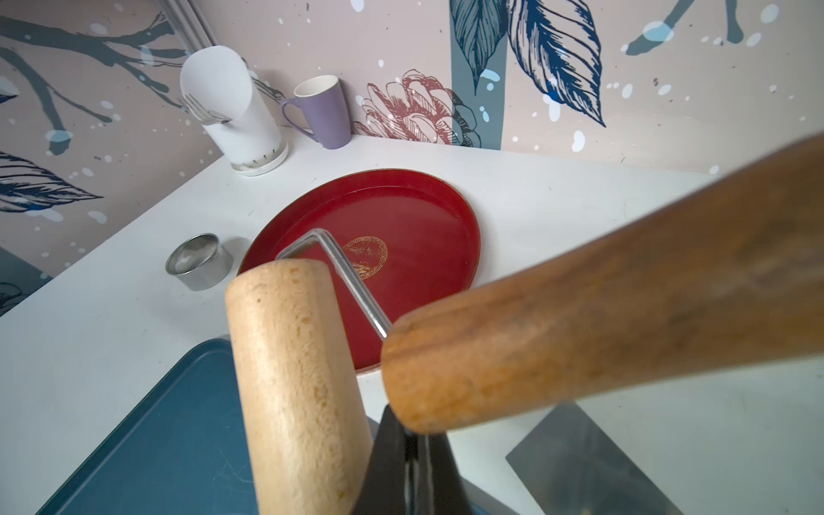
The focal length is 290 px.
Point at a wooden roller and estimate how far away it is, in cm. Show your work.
Location: (304, 417)
Endpoints: (241, 399), (355, 380)
Apparent size = sqrt((355 - 241)^2 + (399 - 380)^2) = 116 px
True size ≈ 3.7 cm
Depth = focal length * true size / apparent size = 290 * 3.7 / 116 = 9.2 cm
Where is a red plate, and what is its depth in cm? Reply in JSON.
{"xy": [399, 219], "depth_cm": 41.0}
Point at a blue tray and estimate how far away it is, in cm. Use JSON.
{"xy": [170, 464], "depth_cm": 25.5}
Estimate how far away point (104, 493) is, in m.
0.250
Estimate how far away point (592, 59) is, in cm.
37.1
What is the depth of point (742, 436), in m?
0.207
